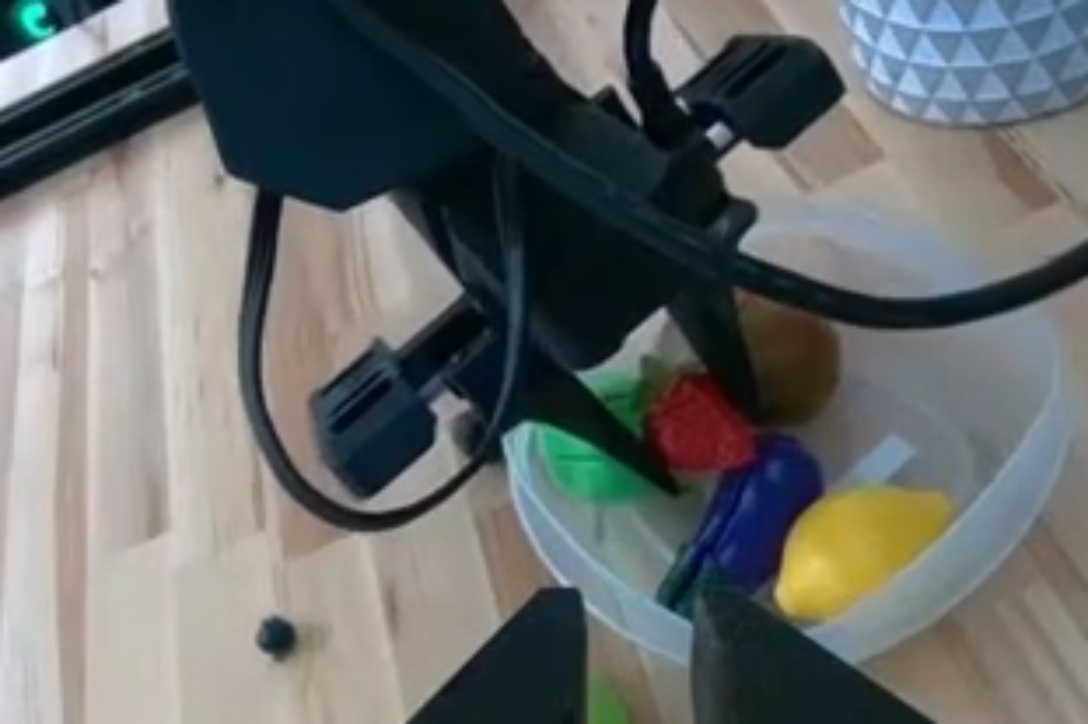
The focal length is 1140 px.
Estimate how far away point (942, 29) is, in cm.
44.5
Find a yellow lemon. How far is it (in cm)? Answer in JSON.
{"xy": [869, 529], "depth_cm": 33.0}
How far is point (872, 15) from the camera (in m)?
0.467
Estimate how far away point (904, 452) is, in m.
0.394
